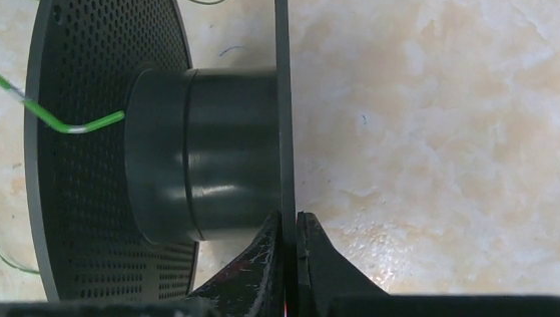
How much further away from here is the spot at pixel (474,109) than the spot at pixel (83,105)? 168 millimetres
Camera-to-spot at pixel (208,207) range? 159 millimetres
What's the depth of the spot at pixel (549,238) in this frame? 290 millimetres
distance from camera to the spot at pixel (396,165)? 302 millimetres
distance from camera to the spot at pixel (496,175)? 295 millimetres
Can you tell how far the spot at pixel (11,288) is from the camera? 318 millimetres
